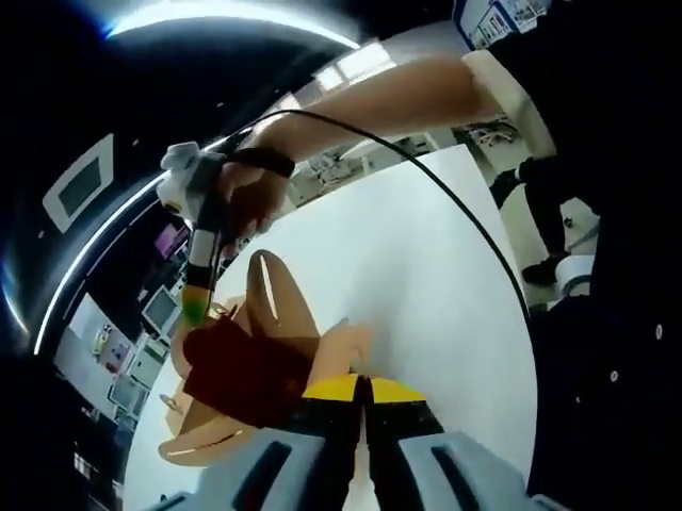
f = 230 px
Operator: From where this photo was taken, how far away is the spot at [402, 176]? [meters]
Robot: 0.650 m
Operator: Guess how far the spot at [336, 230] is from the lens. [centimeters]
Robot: 58.6 cm
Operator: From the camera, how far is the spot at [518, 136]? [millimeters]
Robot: 2190 mm
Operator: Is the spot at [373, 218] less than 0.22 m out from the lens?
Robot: no
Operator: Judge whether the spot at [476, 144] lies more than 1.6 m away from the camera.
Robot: yes
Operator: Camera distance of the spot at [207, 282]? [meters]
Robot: 0.167 m
